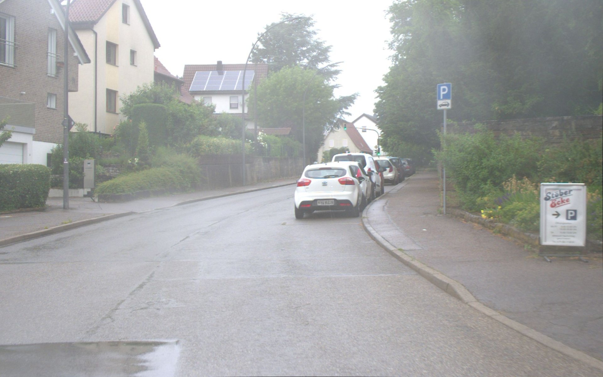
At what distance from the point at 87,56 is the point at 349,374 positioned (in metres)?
46.7

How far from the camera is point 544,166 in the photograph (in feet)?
78.5

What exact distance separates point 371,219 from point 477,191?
9.77ft

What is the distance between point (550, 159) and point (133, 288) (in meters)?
12.6

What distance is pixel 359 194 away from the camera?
28533 mm

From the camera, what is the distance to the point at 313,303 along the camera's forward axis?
1178cm

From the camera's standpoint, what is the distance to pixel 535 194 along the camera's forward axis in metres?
20.3

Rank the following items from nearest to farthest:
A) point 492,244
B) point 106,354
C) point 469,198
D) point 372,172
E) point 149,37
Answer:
point 106,354 < point 492,244 < point 469,198 < point 372,172 < point 149,37

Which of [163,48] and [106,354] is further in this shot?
[163,48]

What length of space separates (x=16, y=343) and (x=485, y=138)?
51.2ft

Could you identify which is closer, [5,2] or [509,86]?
[509,86]

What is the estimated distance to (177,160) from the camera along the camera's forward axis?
168 ft

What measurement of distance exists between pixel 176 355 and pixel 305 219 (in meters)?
18.5

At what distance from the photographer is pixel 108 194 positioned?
1629 inches

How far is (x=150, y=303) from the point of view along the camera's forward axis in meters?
12.2

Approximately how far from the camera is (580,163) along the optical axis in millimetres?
22191

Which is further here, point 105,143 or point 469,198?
point 105,143

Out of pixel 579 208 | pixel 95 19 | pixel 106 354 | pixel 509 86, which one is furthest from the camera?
pixel 95 19

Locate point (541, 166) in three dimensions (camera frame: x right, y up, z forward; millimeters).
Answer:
(5355, 390, 23766)

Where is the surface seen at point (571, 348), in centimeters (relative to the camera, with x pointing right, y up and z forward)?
(218, -131, 863)

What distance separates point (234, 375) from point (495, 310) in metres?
3.85

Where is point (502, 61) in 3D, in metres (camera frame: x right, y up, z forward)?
(5.30, 3.19, 28.11)

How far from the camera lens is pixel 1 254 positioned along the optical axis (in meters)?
18.7
